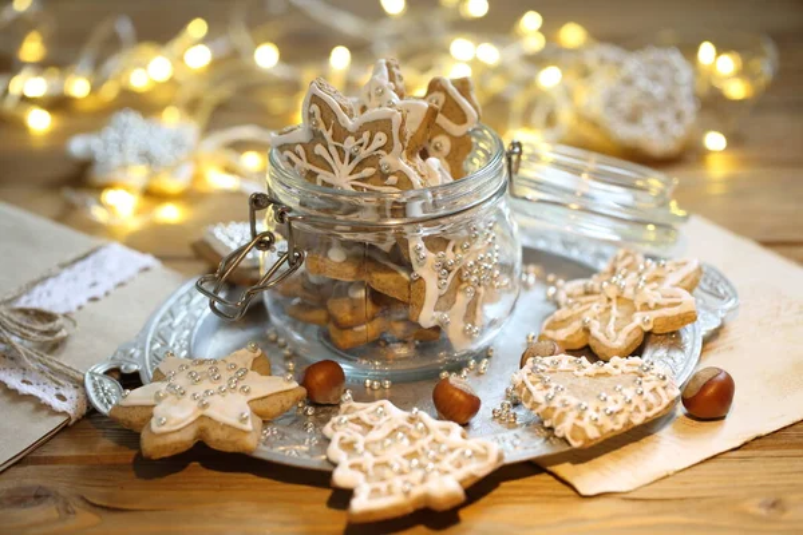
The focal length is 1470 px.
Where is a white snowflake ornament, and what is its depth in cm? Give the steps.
Position in the image: (137, 151)
Edges: (67, 151), (193, 150)
Span in the image = √((193 − 67)² + (151 − 150)²) = 126 px
Actual span ≈ 6.5 cm
Distance = focal length × actual span ÷ span in the image = 1470 × 6.5 ÷ 126 = 75.8 cm
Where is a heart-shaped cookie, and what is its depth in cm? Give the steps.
Position in the image: (593, 395)
Edges: (515, 392), (677, 396)
Span in the image = √((677 − 515)² + (396 − 392)²) = 162 px
Actual span ≈ 5.9 cm
Distance = focal length × actual span ÷ span in the image = 1470 × 5.9 ÷ 162 = 53.5 cm
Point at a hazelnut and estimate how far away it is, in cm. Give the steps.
Position in the image: (708, 393)
Edges: (691, 415), (727, 372)
Span in the image = √((727 − 691)² + (415 − 372)²) = 56 px
Actual span ≈ 2.1 cm
Distance = focal length × actual span ÷ span in the image = 1470 × 2.1 ÷ 56 = 55.1 cm
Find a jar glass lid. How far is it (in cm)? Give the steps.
Position in the image: (594, 197)
Edges: (513, 174), (684, 221)
Span in the image = √((684 − 513)² + (221 − 174)²) = 177 px
Actual span ≈ 7.8 cm
Distance = focal length × actual span ÷ span in the image = 1470 × 7.8 ÷ 177 = 64.8 cm
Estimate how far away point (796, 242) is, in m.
0.694
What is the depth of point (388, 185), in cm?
54.7
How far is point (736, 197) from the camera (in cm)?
74.7
